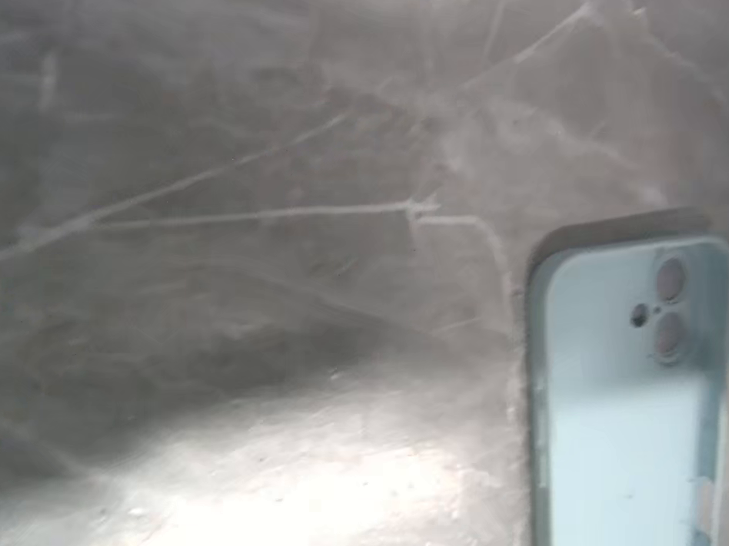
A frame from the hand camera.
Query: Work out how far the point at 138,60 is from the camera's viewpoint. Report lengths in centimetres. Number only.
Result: 12
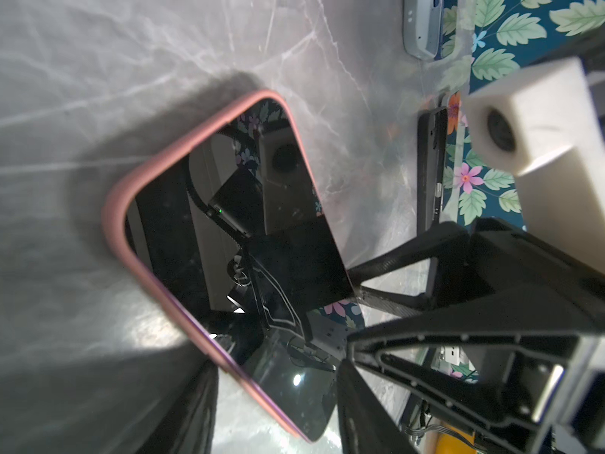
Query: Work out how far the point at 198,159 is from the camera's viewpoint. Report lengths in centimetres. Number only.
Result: 8
